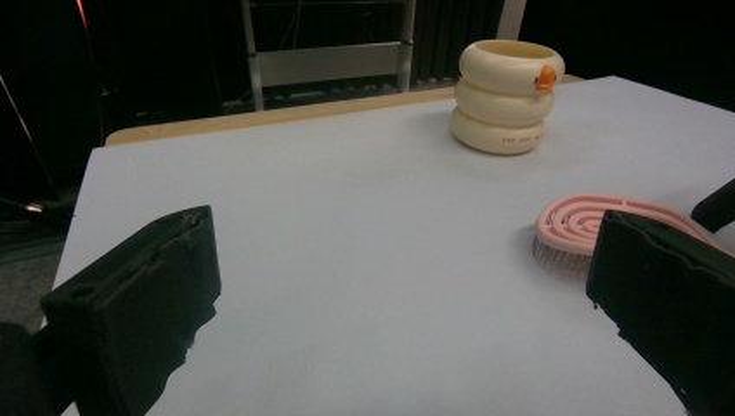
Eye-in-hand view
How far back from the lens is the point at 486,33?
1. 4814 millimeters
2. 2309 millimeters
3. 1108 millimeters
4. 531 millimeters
2. 2309 millimeters
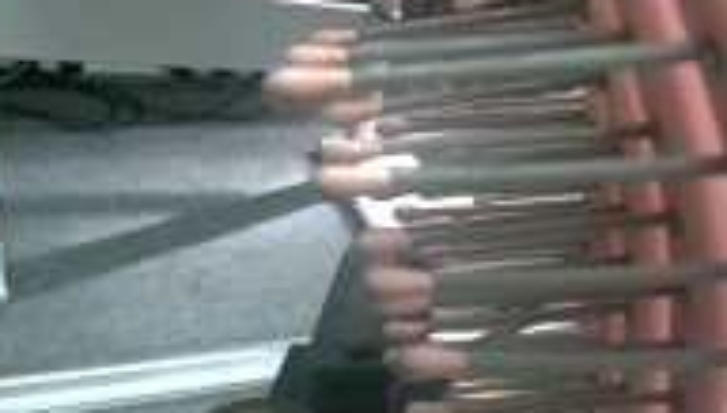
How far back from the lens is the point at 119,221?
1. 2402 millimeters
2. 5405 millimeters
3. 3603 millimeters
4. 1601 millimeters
4. 1601 millimeters
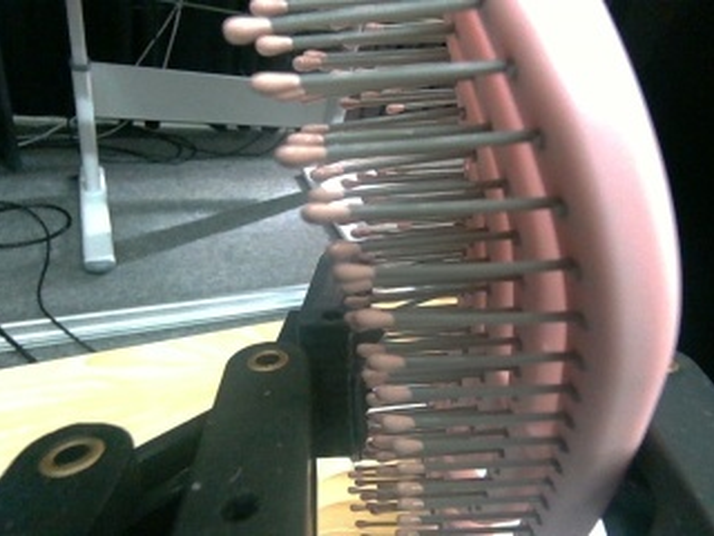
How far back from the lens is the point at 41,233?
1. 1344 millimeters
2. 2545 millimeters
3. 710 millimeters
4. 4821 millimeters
1. 1344 millimeters
